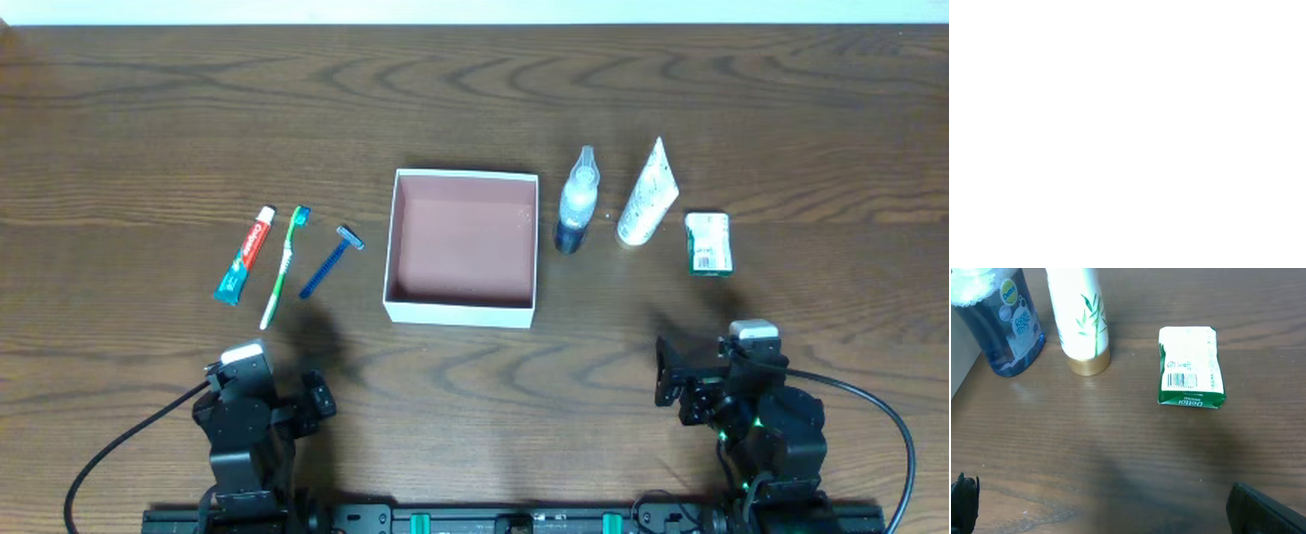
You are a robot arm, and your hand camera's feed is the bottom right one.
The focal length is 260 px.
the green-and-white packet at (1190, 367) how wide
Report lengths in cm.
5.3 cm
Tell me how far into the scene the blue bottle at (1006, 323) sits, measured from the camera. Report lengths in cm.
24.3 cm
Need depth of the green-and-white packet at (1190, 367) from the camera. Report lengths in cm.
23.1 cm
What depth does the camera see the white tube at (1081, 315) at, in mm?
217 mm
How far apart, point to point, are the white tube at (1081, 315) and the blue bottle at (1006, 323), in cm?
7.8 cm
